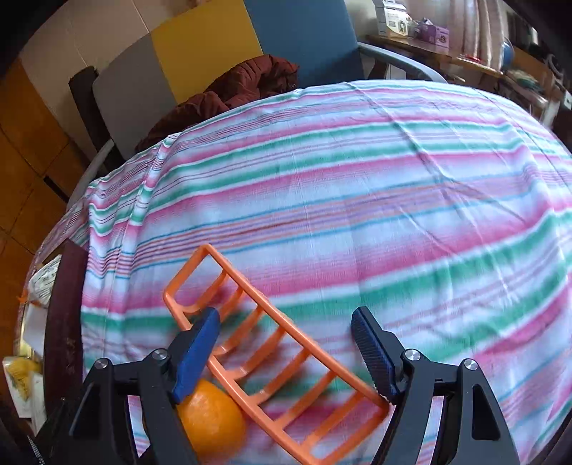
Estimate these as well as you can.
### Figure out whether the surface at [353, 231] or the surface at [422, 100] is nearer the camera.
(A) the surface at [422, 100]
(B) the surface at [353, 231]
B

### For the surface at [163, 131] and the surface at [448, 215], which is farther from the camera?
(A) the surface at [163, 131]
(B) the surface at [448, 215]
A

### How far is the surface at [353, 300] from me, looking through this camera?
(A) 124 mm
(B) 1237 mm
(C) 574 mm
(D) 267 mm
A

